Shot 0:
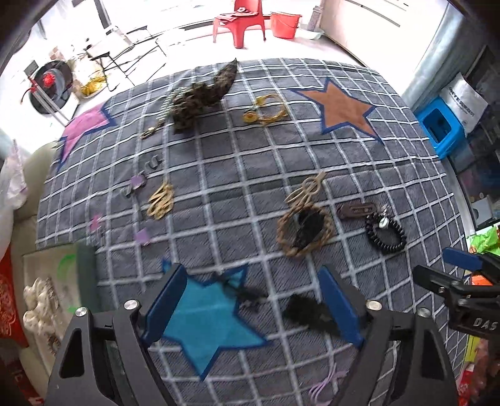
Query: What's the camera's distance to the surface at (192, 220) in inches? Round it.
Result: 8
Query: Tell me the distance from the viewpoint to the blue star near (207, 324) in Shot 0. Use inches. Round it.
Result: 6
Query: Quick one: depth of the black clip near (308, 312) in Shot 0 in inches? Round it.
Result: 6
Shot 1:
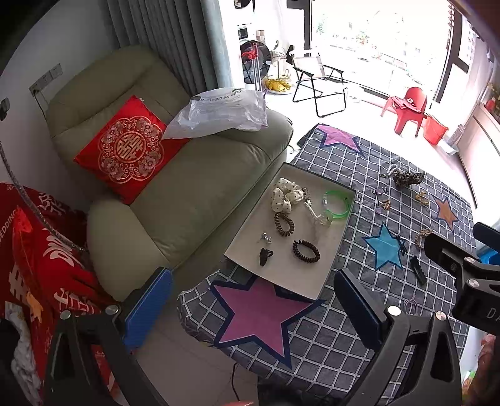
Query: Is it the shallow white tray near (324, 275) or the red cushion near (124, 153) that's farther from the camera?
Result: red cushion
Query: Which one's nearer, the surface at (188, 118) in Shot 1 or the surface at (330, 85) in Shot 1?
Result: surface at (188, 118) in Shot 1
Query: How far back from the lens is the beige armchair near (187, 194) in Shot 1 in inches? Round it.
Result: 26
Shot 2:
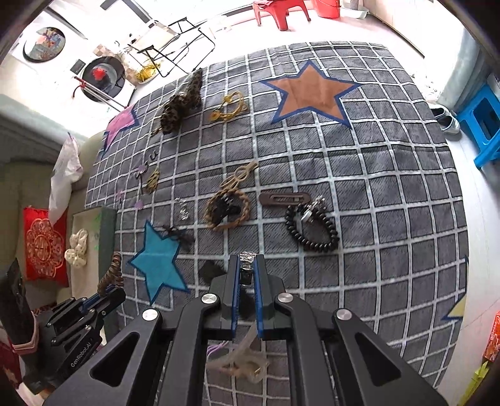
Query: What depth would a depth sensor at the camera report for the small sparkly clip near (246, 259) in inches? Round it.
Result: 5
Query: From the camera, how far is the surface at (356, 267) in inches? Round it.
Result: 7
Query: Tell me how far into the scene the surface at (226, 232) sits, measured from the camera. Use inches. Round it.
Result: 9
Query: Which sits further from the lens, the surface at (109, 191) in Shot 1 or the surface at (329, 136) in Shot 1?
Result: surface at (109, 191) in Shot 1
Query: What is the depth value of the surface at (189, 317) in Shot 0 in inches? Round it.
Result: 6
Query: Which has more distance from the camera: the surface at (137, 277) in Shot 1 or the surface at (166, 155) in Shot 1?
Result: surface at (166, 155) in Shot 1
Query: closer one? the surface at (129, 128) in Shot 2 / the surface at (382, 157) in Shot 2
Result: surface at (382, 157) in Shot 2
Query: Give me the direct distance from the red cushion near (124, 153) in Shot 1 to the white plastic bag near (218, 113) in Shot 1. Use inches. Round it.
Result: 17
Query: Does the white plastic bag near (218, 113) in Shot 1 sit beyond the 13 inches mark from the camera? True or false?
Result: true
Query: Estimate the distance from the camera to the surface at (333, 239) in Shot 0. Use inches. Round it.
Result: 7
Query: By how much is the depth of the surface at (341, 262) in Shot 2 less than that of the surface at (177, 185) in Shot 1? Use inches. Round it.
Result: 20
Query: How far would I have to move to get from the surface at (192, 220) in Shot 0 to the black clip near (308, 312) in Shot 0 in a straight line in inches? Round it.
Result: 6
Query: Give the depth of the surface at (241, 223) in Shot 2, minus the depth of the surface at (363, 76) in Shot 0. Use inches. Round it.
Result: -2
